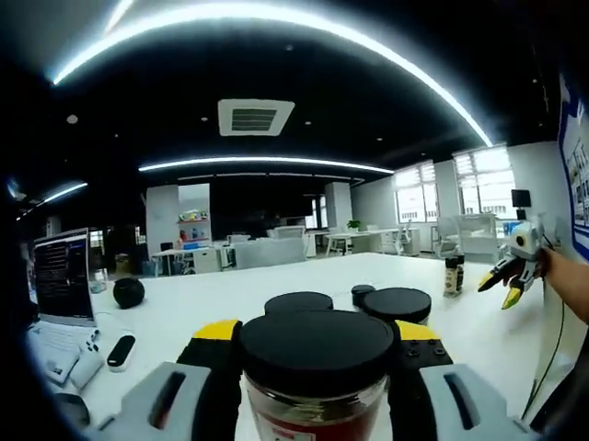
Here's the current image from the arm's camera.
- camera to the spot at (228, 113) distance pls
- around 194 centimeters
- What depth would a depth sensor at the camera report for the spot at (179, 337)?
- around 30 centimeters
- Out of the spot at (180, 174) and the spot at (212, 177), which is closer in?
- the spot at (180, 174)
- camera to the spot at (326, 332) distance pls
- around 9 centimeters
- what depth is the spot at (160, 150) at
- around 240 centimeters
